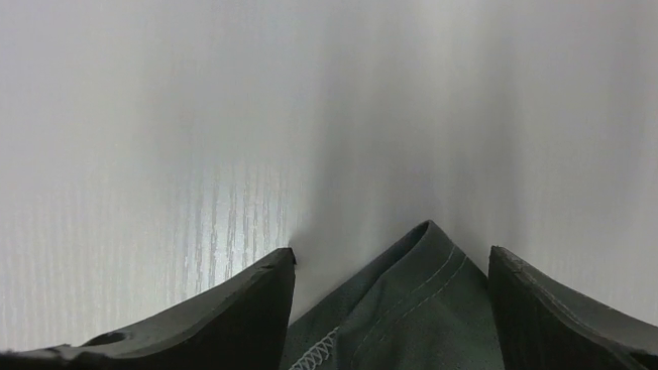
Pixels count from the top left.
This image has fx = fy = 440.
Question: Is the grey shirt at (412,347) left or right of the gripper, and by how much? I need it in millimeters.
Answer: 7 right

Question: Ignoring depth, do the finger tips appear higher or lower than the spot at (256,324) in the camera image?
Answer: higher

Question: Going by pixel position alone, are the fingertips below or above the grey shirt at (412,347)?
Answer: above

